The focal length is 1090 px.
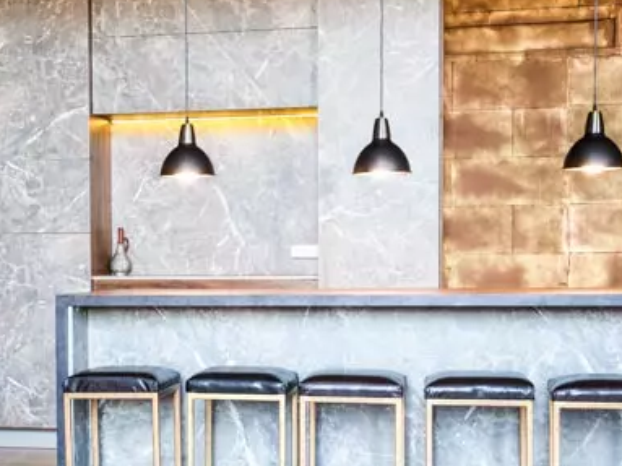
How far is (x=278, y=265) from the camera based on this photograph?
6.79 m

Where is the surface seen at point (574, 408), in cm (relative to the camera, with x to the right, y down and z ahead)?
(91, 61, 387)

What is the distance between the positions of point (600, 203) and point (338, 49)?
71.8 inches

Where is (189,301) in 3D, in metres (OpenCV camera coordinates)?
(-0.46, 0.26, 4.11)

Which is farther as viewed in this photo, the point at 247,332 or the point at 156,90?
the point at 156,90

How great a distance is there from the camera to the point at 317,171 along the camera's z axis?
21.8 feet

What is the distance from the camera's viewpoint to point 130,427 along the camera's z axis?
14.3 ft

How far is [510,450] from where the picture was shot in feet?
13.6

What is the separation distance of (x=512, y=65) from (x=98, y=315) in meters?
3.45

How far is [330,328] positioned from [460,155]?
283 centimetres

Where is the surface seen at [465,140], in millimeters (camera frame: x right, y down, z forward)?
(930, -557, 6822)

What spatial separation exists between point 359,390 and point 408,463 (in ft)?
1.93

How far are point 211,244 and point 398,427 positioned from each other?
3.28 m

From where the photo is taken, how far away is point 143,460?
4.32 m

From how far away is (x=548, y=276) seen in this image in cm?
674

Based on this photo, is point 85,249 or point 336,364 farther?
point 85,249

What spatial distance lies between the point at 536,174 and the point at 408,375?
2.88 meters

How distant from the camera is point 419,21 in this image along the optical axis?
635 centimetres

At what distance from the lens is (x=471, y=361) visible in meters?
4.21

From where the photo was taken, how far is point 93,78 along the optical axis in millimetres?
6613
